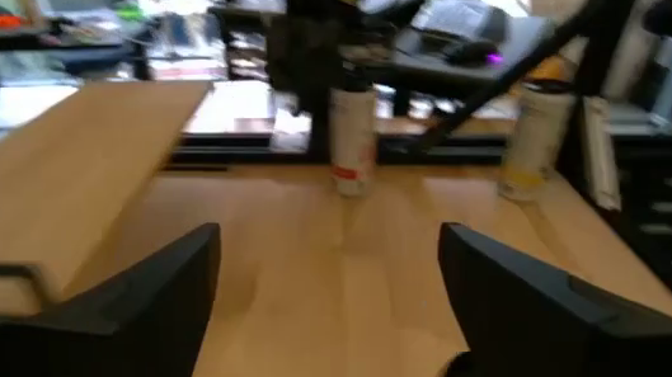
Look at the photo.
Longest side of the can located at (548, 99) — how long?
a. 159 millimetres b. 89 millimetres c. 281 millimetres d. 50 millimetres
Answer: a.
